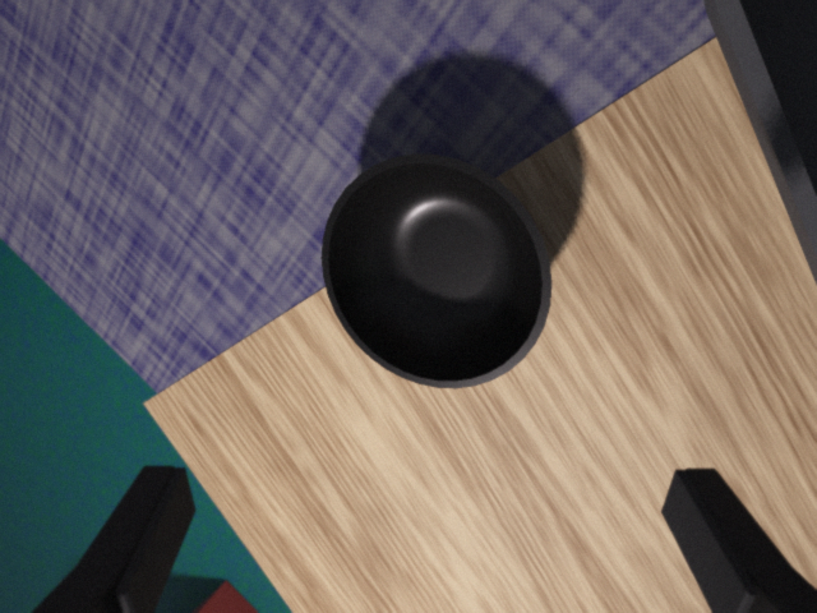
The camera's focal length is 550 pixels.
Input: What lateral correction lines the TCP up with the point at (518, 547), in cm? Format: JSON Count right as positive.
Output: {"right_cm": 4.7}
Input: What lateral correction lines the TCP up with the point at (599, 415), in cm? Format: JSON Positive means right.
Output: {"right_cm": 7.0}
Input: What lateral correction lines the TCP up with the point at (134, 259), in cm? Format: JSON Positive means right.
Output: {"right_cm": -14.6}
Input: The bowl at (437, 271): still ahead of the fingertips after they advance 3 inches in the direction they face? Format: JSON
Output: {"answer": true}
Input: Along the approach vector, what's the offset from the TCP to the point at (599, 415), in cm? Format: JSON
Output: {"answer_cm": 8.5}
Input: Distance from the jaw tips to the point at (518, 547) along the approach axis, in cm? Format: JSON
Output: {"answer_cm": 8.7}
